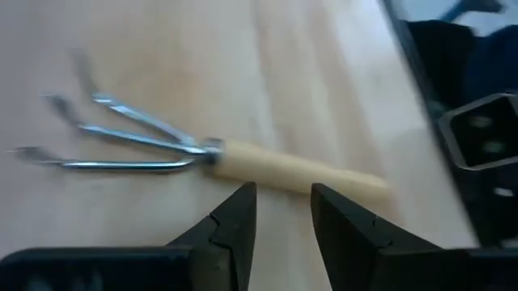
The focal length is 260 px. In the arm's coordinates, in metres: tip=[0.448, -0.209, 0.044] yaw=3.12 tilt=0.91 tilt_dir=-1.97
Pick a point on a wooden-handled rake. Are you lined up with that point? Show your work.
Wooden-handled rake: pixel (282, 171)
Spot straight below the gripper: (265, 204)
Offset right in the picture: about 0.004 m
Offset up in the picture: about 0.014 m
Picture right, in the arm's axes = (cos(yaw), sin(yaw)) = (cos(3.12), sin(3.12)) = (-1.000, 0.022)
Picture up, in the arm's axes = (-sin(yaw), cos(yaw)) = (-0.022, -1.000)
Move = offset right * picture right + offset up * picture up = 0.004 * (-1.000, 0.022) + 0.014 * (-0.022, -1.000) = (-0.004, -0.014) m
Goal = tip + move = (0.448, -0.209) + (-0.004, -0.014) = (0.444, -0.223) m
Length of the move = sqrt((-0.004)^2 + (-0.014)^2) = 0.015 m
Lined up (within 0.02 m)? 0.015 < 0.02, so yes
